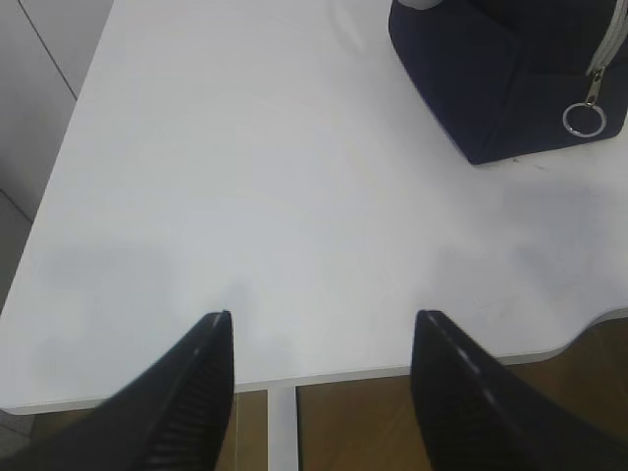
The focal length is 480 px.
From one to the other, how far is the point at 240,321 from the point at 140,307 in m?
0.078

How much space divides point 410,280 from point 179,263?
182mm

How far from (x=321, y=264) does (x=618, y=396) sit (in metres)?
0.871

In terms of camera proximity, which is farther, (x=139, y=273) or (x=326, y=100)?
(x=326, y=100)

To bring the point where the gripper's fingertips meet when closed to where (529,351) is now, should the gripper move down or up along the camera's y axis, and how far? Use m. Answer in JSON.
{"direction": "down", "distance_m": 0.056}

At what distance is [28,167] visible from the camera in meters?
0.769

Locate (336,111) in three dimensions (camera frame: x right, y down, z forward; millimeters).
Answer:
(22, -108, 484)

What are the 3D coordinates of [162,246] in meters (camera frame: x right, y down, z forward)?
(-0.124, 0.023, 0.396)

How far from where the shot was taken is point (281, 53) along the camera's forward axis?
1.806 feet

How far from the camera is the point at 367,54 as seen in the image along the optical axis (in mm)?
538

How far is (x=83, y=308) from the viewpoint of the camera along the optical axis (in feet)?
1.199

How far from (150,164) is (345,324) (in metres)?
0.245

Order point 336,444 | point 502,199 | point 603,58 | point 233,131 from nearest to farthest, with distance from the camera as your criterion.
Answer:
1. point 603,58
2. point 502,199
3. point 233,131
4. point 336,444

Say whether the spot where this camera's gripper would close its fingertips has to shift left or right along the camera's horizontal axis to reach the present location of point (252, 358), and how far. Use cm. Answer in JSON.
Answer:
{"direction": "left", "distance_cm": 4.5}

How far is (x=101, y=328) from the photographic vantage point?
1.164ft

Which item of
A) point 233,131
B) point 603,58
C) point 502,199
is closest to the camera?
point 603,58

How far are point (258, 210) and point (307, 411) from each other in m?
0.688

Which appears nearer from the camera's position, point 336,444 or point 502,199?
point 502,199

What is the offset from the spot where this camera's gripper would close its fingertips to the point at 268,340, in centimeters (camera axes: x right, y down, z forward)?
(-3.5, 5.4, 21.9)

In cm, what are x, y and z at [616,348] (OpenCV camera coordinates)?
(61.9, 26.5, 99.6)

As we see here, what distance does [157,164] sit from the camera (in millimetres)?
455

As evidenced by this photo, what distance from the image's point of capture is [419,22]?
1.412 feet

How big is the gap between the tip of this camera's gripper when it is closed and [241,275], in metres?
0.260

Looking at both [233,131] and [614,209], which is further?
[233,131]

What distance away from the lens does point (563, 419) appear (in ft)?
0.240

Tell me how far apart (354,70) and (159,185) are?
0.791 ft

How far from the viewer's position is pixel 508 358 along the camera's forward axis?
32.2 cm
